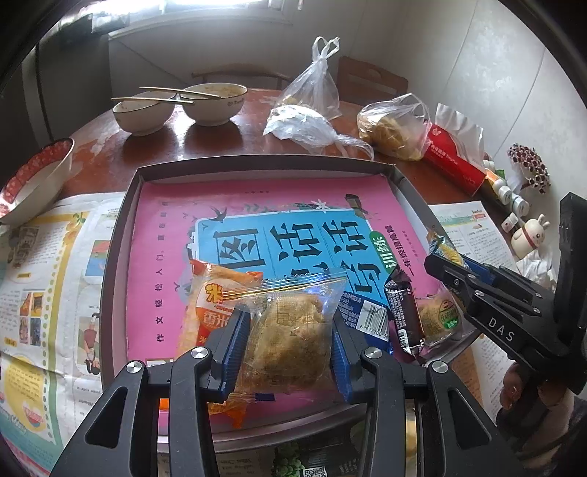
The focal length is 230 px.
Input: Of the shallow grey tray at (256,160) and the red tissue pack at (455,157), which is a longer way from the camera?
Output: red tissue pack
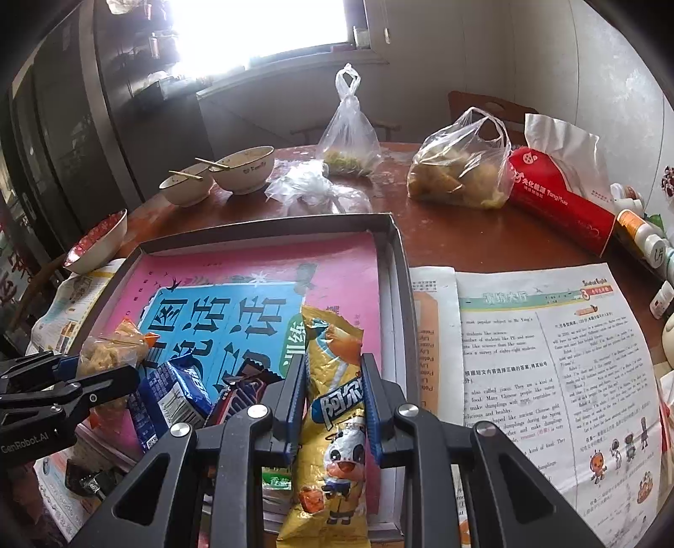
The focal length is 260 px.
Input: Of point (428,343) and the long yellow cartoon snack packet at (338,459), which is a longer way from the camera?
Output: point (428,343)
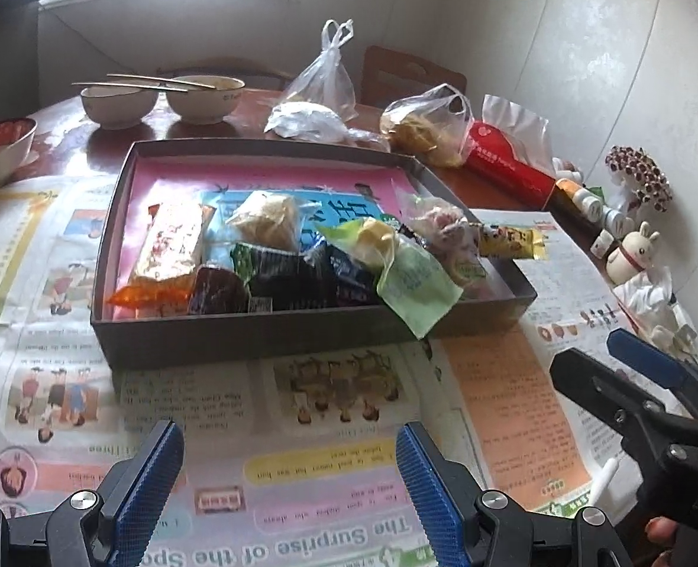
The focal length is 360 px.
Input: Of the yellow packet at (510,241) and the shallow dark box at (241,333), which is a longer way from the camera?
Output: yellow packet
